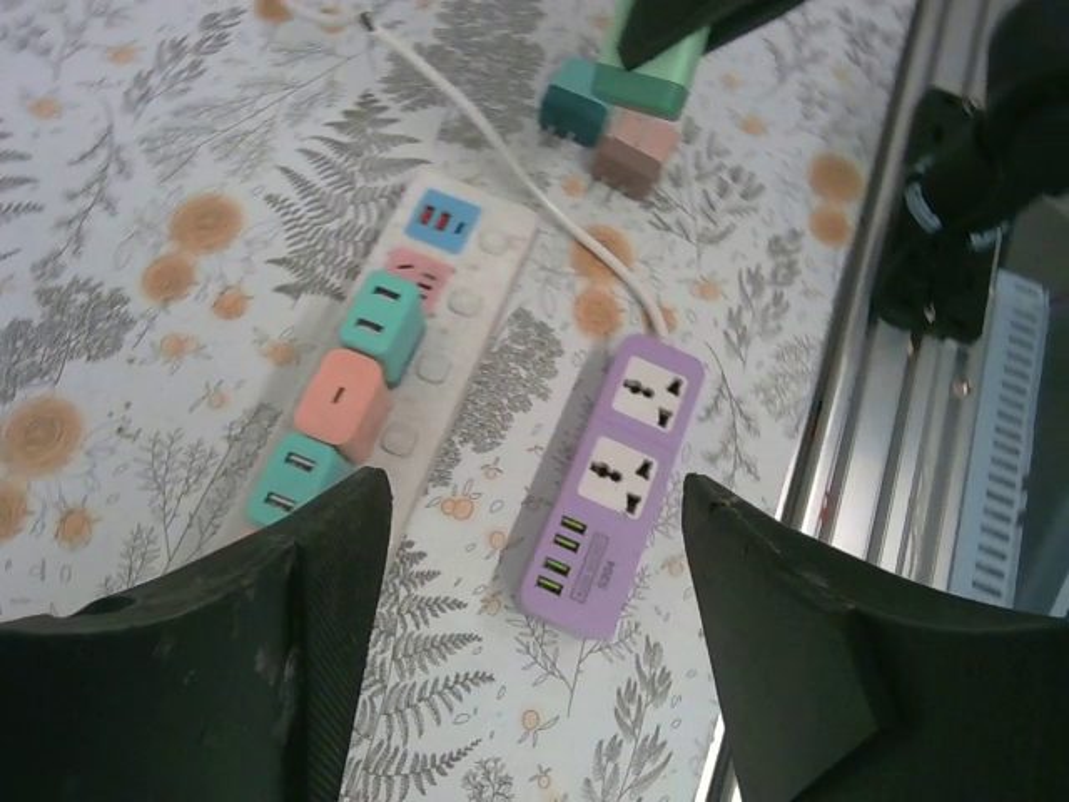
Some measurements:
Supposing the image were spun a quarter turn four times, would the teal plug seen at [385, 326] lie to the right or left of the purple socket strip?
Left.
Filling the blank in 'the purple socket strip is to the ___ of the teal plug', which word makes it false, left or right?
Left.
